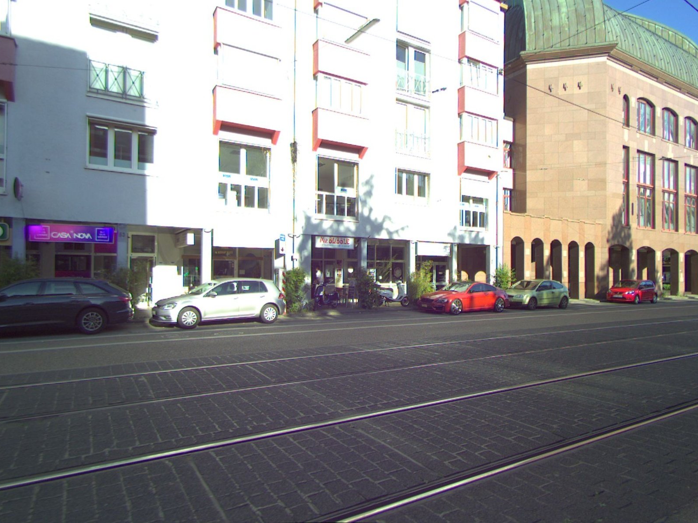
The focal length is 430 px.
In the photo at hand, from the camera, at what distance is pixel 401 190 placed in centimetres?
2073

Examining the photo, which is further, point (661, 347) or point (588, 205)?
point (588, 205)

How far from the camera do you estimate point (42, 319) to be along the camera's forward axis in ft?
35.1

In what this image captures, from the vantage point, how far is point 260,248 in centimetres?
1975

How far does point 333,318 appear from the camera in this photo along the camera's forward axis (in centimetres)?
1560

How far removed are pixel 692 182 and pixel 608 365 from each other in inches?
1580

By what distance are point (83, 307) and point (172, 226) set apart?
457cm

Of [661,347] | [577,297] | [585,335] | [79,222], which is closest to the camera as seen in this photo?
[661,347]

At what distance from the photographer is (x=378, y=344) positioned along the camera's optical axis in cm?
872

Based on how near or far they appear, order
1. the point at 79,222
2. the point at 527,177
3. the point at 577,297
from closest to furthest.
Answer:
the point at 79,222 < the point at 577,297 < the point at 527,177

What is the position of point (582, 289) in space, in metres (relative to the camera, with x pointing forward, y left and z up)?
(29.57, -15.66, -1.83)

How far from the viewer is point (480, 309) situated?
20.2 metres

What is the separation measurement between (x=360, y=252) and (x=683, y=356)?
500 inches

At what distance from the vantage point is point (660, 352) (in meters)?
8.25

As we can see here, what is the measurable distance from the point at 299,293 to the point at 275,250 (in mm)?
1872

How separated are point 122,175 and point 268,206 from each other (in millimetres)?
5247

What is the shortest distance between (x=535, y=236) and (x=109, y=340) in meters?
23.4

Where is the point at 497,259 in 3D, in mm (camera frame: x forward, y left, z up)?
(24093, -8163, 104)

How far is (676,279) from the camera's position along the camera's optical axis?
35498mm

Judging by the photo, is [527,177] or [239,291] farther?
[527,177]

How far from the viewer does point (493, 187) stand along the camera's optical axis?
23910 mm

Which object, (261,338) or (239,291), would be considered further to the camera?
(239,291)

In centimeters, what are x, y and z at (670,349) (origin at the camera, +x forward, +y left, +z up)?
(881, -639, -169)
